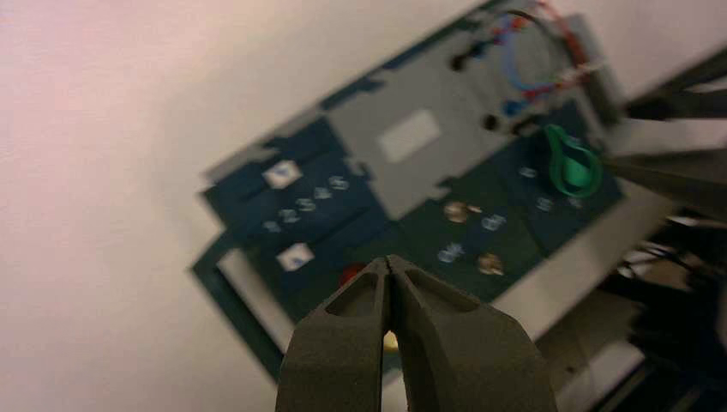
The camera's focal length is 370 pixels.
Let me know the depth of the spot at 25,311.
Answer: Estimated at 12.4 in.
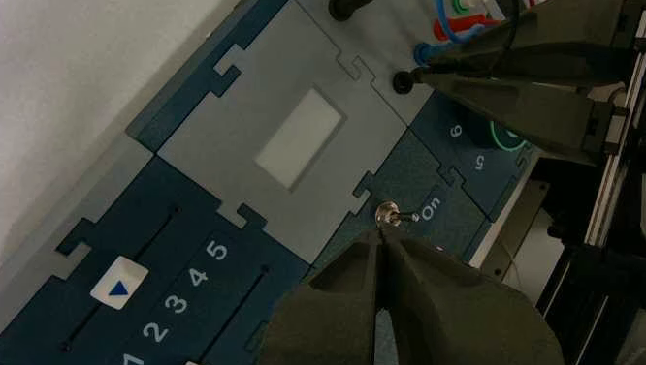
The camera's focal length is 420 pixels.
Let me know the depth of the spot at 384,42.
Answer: Estimated at 9.0 in.
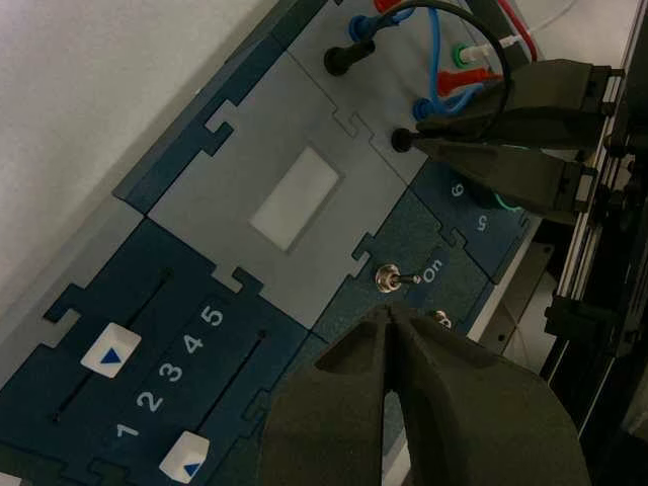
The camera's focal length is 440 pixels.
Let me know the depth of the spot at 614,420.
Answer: Estimated at 15.7 in.
